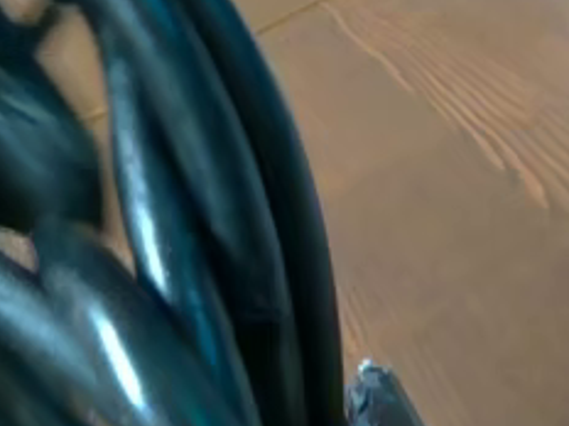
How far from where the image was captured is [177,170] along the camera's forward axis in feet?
0.253

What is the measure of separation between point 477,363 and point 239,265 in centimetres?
45.5

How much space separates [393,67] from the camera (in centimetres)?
81.1

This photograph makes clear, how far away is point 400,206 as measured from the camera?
645mm

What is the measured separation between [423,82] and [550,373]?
1.207 ft

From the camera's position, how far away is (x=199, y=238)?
0.077 meters

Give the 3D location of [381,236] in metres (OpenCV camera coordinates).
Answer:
(0.076, 0.018, 0.629)

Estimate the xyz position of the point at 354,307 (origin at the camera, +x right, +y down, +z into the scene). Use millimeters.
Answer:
(51, 68, 583)

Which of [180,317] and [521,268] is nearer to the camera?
[180,317]

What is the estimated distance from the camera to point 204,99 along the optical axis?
7.6 centimetres

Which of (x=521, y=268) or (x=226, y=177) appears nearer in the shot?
(x=226, y=177)

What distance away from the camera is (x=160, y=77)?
0.245 ft

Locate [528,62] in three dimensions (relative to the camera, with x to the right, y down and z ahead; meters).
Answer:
(0.225, -0.139, 0.729)

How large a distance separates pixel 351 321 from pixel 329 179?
175 millimetres

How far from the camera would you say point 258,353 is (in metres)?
0.079

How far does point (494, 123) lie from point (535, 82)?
0.063 metres

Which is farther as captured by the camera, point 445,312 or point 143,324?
point 445,312

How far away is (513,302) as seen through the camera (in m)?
0.529

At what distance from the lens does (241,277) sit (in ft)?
0.256

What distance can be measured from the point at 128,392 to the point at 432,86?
0.718 m

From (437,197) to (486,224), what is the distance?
57mm
